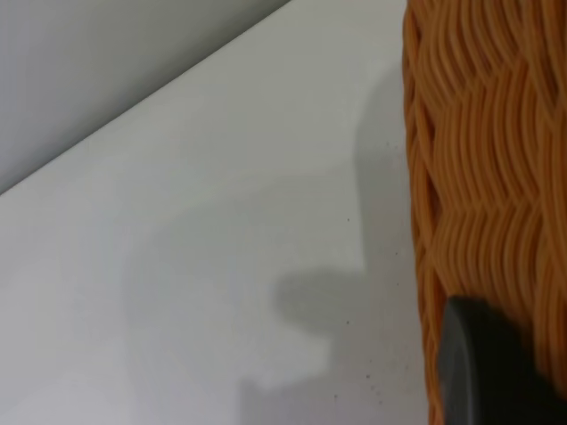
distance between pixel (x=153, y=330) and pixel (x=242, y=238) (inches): 2.8
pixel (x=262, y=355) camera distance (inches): 11.4
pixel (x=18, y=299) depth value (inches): 12.7
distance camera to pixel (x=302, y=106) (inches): 12.8
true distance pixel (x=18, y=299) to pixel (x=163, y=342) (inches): 3.7
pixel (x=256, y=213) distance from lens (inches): 12.2
